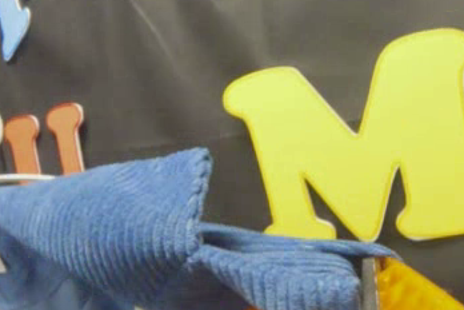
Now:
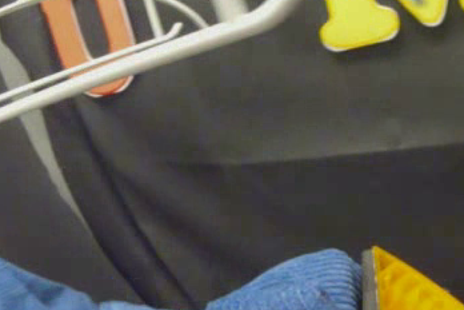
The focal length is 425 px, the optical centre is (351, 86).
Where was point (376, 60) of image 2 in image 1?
hidden
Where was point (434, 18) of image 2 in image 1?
[368, 235]
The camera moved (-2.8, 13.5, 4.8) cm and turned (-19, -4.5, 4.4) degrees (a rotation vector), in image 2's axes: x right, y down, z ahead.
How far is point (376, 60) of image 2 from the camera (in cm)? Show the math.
In image 1: hidden, so can't triangulate
Depth ≈ 58.2 cm
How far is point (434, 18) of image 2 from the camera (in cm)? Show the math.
In image 1: (368, 235)
Lens distortion: too large to triangulate
Depth ≈ 53.6 cm
